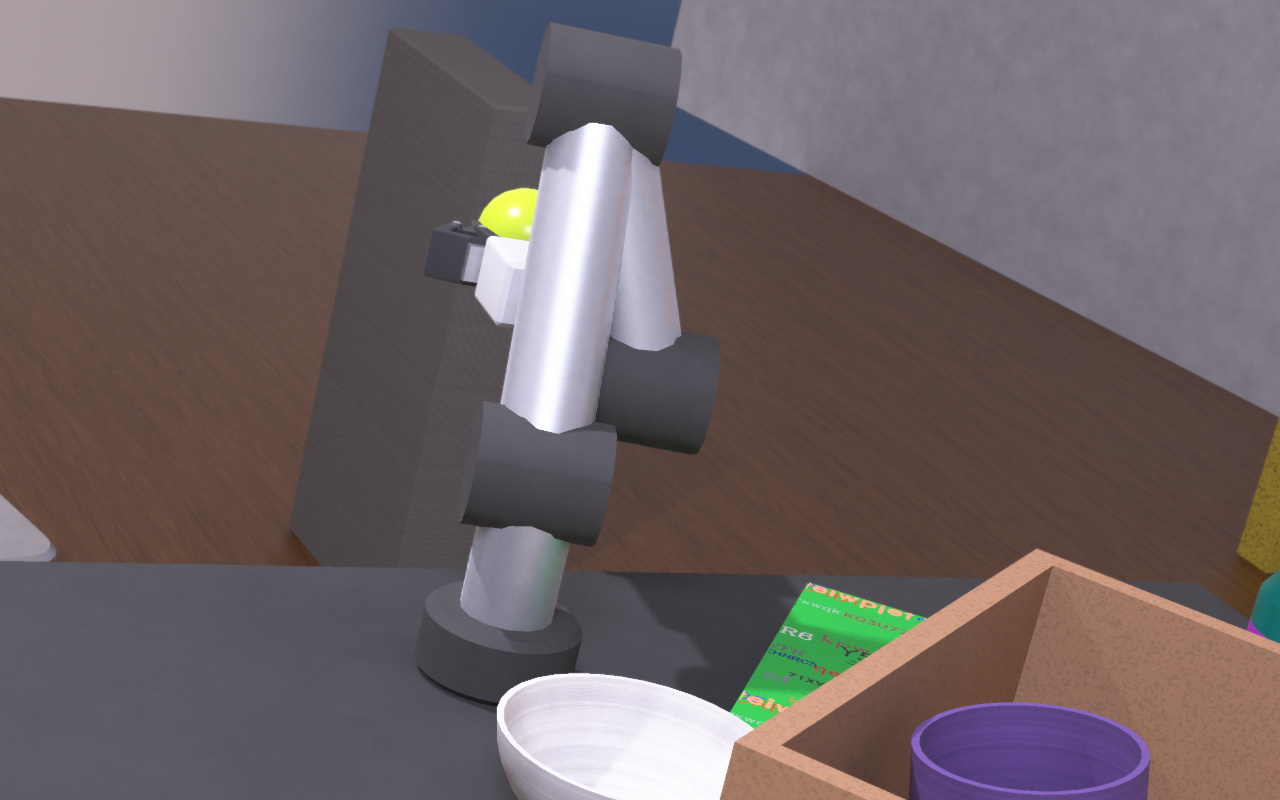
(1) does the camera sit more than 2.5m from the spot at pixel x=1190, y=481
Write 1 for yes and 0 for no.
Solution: 1
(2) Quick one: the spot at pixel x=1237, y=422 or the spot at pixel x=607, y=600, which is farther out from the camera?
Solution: The spot at pixel x=1237, y=422.
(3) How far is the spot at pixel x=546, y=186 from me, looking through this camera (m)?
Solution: 1.42m.
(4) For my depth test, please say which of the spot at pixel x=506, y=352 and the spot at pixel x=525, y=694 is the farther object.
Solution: The spot at pixel x=506, y=352.
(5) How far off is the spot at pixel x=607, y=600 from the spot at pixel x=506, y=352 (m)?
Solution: 1.97m.
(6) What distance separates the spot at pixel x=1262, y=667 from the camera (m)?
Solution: 1.23m.
